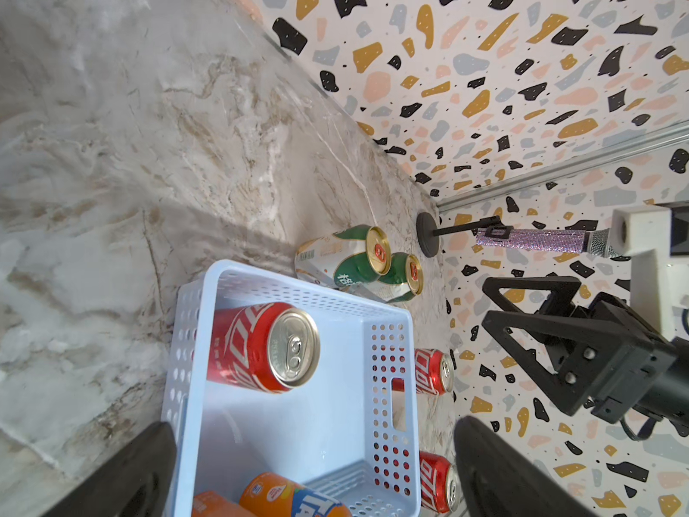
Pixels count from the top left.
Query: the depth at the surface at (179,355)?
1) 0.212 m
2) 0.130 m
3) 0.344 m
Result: 1
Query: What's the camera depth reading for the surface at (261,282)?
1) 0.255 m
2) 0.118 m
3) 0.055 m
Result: 1
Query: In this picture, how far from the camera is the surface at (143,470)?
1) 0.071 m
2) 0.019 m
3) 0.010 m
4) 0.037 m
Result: 1
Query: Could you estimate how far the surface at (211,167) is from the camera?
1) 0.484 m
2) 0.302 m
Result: 2
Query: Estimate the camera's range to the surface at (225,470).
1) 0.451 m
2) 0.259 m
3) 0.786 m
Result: 2
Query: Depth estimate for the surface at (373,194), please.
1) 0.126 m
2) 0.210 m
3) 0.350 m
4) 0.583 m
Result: 4
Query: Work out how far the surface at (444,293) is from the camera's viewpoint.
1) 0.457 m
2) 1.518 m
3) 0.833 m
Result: 3
